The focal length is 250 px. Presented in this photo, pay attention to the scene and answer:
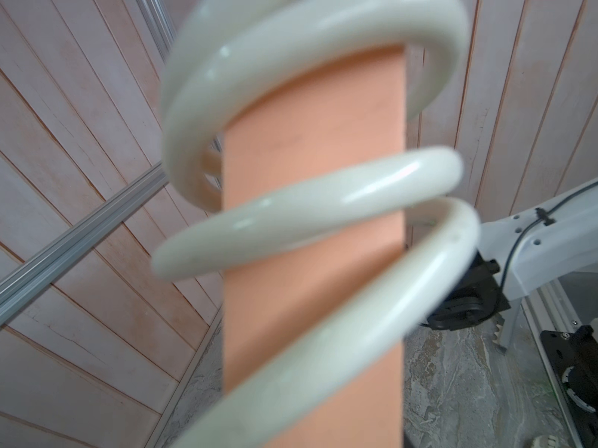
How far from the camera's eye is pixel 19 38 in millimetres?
366

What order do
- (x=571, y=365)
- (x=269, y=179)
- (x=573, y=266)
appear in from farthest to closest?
(x=571, y=365) → (x=573, y=266) → (x=269, y=179)

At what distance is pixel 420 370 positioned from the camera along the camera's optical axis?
0.47 meters

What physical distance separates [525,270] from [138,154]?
632 mm

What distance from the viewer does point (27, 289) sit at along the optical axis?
1.103 feet

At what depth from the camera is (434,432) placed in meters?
0.40

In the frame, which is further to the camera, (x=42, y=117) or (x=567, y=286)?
(x=567, y=286)

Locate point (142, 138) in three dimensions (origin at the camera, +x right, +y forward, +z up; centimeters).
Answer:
(-31.5, 52.5, 16.2)

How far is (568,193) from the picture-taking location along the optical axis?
22.9cm

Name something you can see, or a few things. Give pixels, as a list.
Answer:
- cord [307,210]

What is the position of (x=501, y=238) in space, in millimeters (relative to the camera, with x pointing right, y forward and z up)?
(206, 245, -14)

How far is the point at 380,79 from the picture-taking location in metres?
0.05

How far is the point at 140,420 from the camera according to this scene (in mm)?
494

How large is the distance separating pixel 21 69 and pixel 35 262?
0.25 m

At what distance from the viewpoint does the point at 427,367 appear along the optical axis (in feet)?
1.56

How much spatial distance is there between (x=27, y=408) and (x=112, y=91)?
47.9 centimetres

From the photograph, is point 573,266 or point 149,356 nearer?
point 573,266

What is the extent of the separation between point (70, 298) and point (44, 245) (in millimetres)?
86
